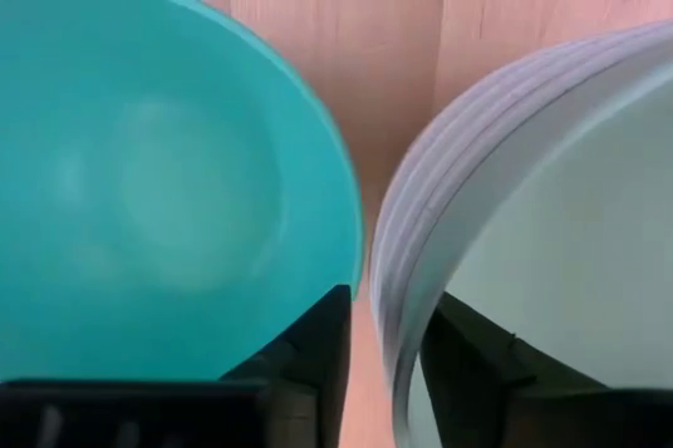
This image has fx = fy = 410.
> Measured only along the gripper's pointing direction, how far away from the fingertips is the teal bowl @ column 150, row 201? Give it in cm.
The along-axis distance from the fingertips to the teal bowl @ column 150, row 201 works out to 8.1 centimetres.
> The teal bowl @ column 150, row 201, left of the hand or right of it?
Horizontally, the teal bowl @ column 150, row 201 is offset from the gripper to the left.
